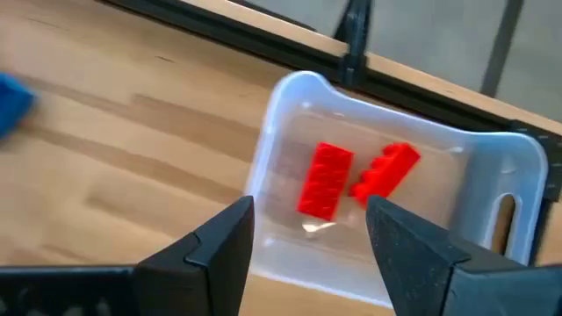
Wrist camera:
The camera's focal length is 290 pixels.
Question: What distance is the blue block at (x=16, y=96) from the camera at? Tell me briefly.
Answer: Roughly 9.5 inches.

Question: how much to move the arm left or right and up or down so it lines up with the blue block at (x=16, y=96)
Answer in a sentence.
Answer: I'd say 9.6 inches to the left and 0.8 inches up.

Question: Do we move right or left to line up with the red block at (x=332, y=158)? Tell me briefly.
Answer: Going by the photo, right.

Question: fingertips to the red block at (x=332, y=158), forward component along the tool axis only? Tell me briefly.
Answer: About 5.3 inches along the axis.

